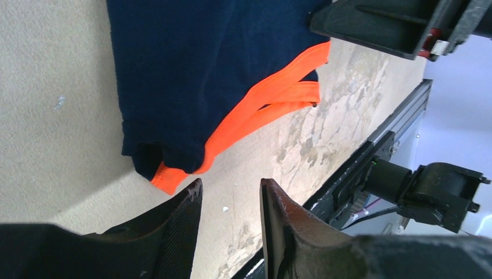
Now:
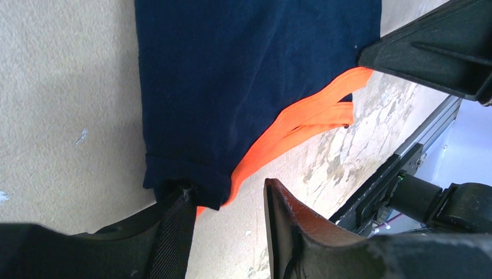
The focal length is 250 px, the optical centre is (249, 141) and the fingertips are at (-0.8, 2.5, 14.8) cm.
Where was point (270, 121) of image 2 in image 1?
[240, 96]
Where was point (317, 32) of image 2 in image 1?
[279, 13]
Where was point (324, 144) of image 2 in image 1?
[295, 125]
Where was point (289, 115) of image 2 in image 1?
[258, 91]
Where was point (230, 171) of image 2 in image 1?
[203, 141]
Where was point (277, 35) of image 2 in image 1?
[240, 15]
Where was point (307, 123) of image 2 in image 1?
[276, 100]
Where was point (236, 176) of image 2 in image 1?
[210, 147]
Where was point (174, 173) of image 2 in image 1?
[148, 136]
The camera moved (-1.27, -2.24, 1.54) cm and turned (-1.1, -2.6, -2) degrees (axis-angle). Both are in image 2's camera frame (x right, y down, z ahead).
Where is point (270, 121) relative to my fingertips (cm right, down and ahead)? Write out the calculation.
Match in image 1: (240, 96)
Lens distortion: small
With the camera's turn undone = (240, 96) rotated by (1.1, 2.6, 2) degrees = (253, 91)
Parallax in y = 91 - 121 = -30 px
Pixels from centre = 91 - 141 = -50 px
Depth = (focal length * move down - pixels from centre * move ahead) / parallax = (250 * (-2.24) - (-50) * 1.54) / (-30) = (-560 - (-77)) / (-30) = -483 / (-30) = 16.1 cm
Right of the camera = (x - centre x) * depth / focal length = (270 - 249) * 16.1 / 250 = 1.4 cm
Down from the camera = (y - centre y) * depth / focal length = (121 - 141) * 16.1 / 250 = -1.3 cm
From the fingertips = (right, down, depth) - fingertips = (1.4, -1.3, 16.1) - (-0.8, 2.5, 14.8) = (2.2, -3.8, 1.3) cm
Would the fingertips close on that exact spot? no
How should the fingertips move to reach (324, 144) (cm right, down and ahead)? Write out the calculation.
Match in image 1: (295, 125)
Lens distortion: small
With the camera's turn undone = (295, 125) rotated by (1.1, 2.6, 2) degrees = (308, 122)
Parallax in y = 122 - 144 = -22 px
Pixels from centre = 122 - 141 = -19 px
Depth = (focal length * move down - pixels from centre * move ahead) / parallax = (250 * (-2.24) - (-19) * 1.54) / (-22) = (-560 - (-29.26)) / (-22) = -530.74 / (-22) = 24.1 cm
Right of the camera = (x - centre x) * depth / focal length = (324 - 249) * 24.1 / 250 = 7.2 cm
Down from the camera = (y - centre y) * depth / focal length = (144 - 141) * 24.1 / 250 = 0.3 cm
From the fingertips = (right, down, depth) - fingertips = (7.2, 0.3, 24.1) - (-0.8, 2.5, 14.8) = (8.0, -2.2, 9.3) cm
Would the fingertips close on that exact spot? no
